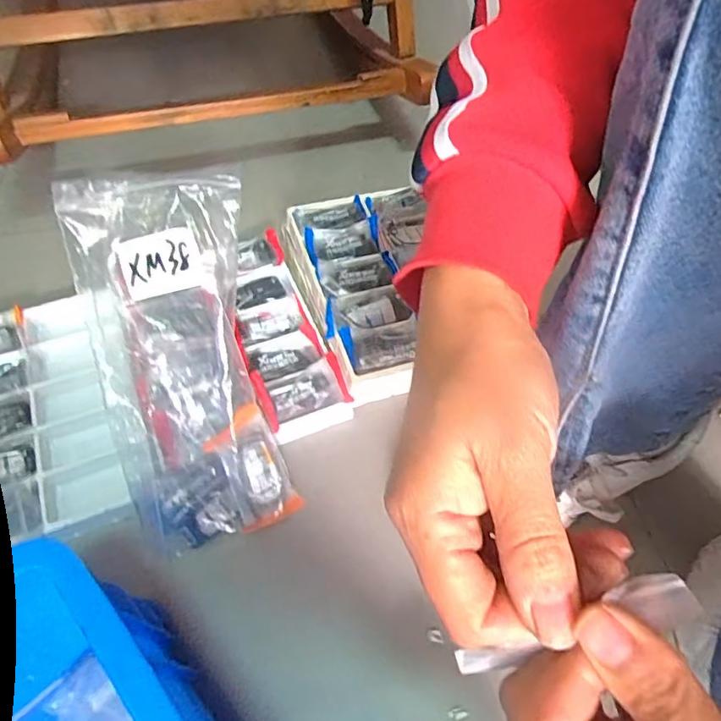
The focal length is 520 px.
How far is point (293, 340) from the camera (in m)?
0.506
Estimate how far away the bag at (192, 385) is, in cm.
39.5
